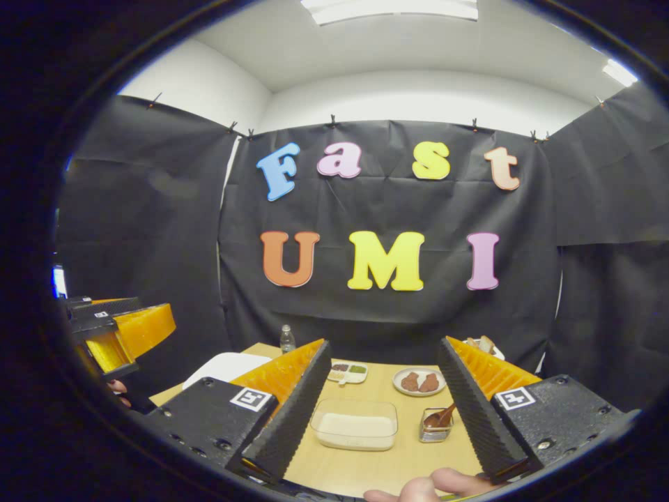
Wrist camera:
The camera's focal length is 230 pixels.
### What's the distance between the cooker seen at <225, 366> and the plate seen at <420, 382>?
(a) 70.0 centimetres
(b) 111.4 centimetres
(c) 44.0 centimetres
(a) 70.0 centimetres

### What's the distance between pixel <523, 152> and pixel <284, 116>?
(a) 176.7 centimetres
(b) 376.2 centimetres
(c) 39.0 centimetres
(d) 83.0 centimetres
(a) 176.7 centimetres

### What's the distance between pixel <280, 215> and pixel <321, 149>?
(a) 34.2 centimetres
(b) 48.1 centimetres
(b) 48.1 centimetres

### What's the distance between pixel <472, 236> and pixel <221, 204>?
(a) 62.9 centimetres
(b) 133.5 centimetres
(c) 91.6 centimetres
(b) 133.5 centimetres

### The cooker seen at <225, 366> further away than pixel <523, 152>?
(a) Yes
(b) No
(b) No

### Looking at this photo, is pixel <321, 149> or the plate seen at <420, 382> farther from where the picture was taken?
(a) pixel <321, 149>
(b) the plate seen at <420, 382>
(a) pixel <321, 149>

